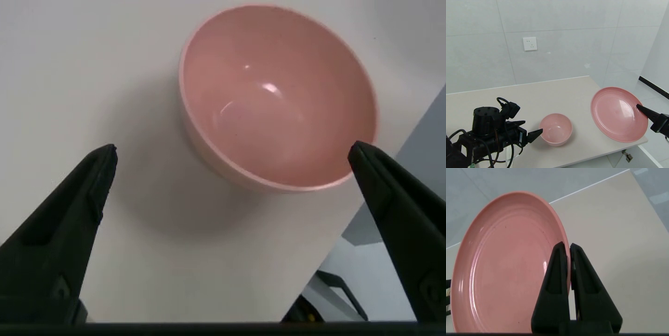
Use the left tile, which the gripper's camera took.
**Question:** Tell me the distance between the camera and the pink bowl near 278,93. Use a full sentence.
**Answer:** The camera's distance to the pink bowl near 278,93 comes out to 279 millimeters.

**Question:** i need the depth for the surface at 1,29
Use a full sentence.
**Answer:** The range from the camera to the surface at 1,29 is 261 millimeters.

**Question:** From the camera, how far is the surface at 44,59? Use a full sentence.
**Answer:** In camera coordinates, the surface at 44,59 has a depth of 260 millimeters.

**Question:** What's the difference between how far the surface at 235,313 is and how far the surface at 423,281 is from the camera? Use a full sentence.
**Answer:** The surface at 235,313 is more remote from the camera than the surface at 423,281 by 137 millimeters.

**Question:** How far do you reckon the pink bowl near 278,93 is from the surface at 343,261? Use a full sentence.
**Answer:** As the crow flies, the pink bowl near 278,93 to the surface at 343,261 is 965 millimeters.

